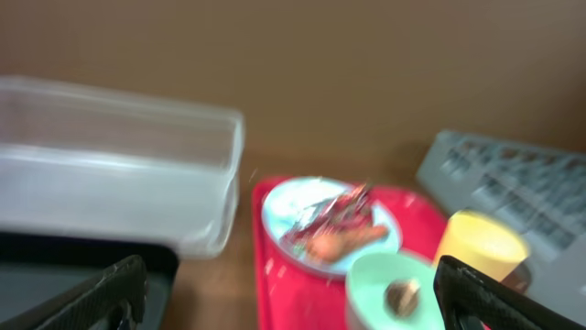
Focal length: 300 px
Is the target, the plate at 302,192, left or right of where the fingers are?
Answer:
right
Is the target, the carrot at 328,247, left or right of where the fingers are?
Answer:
right
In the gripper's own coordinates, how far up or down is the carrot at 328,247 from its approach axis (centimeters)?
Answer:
down: 14.8 centimeters
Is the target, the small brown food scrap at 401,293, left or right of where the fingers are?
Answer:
right
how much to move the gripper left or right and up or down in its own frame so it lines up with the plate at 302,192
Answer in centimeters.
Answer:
right: 1.2 centimeters and down: 15.1 centimeters
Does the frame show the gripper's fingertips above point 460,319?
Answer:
yes
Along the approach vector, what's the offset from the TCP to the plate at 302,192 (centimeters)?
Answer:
30.0 centimeters
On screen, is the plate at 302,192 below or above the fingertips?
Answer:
above
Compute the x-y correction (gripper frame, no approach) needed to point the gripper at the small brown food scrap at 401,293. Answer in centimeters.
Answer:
right: 10.7 centimeters and down: 17.0 centimeters
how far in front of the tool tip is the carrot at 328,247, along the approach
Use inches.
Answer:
7.1 inches
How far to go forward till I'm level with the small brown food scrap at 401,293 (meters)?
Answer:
0.137 meters
